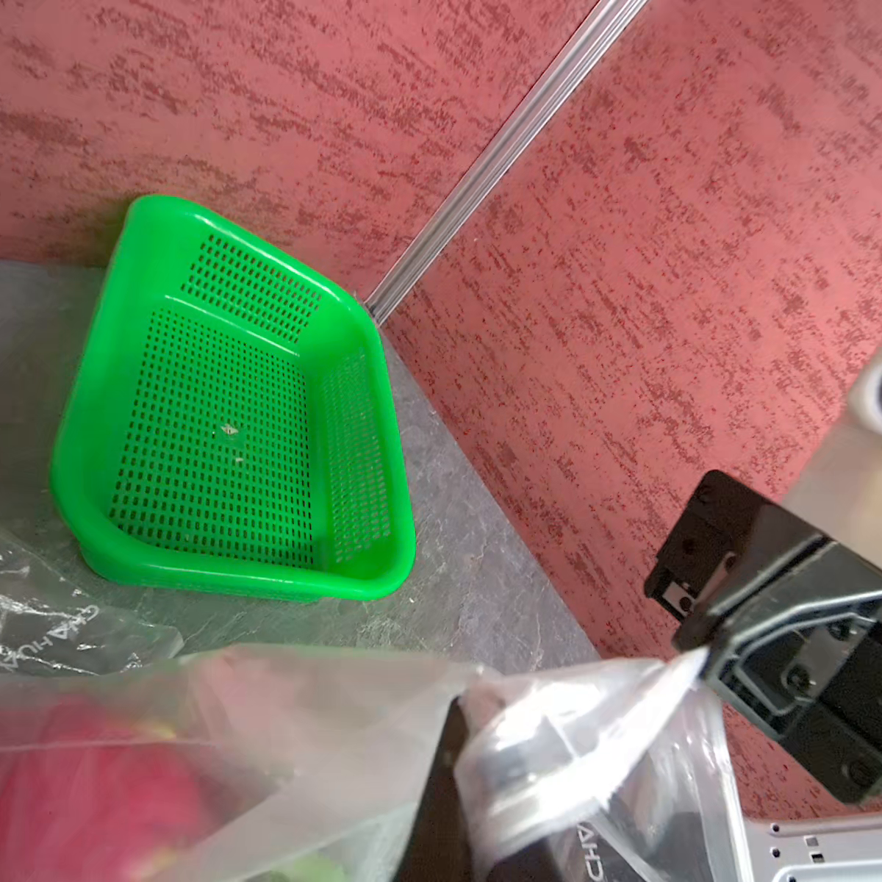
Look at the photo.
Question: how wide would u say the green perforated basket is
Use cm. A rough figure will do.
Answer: 28 centimeters

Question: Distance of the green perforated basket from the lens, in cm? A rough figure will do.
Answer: 47 centimeters

